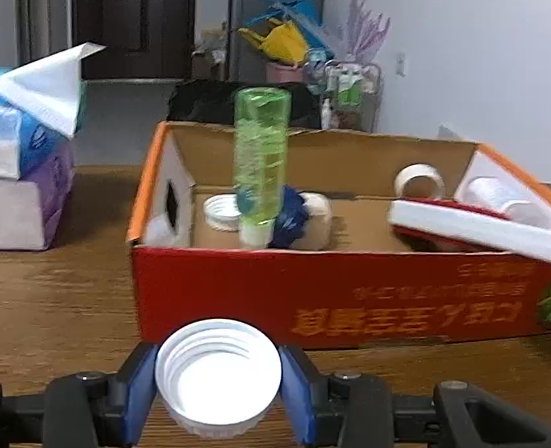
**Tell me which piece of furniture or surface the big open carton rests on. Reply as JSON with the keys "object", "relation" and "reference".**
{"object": "open carton", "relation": "on", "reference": "wooden table"}

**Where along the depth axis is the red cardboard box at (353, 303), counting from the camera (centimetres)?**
26.5

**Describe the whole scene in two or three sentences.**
A gripper holds a round white cap in front of an open red box on a brown wooden table. The box contains several items, including a translucent green bottle, a dark blue and beige object and a white ring-shaped object. Part of a blue, white and purple package is at the left, and a dark door, a pale wall and some colourful items are in the blurry background.

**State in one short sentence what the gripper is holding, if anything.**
The gripper is holding a round white screw cap between its two fingers.

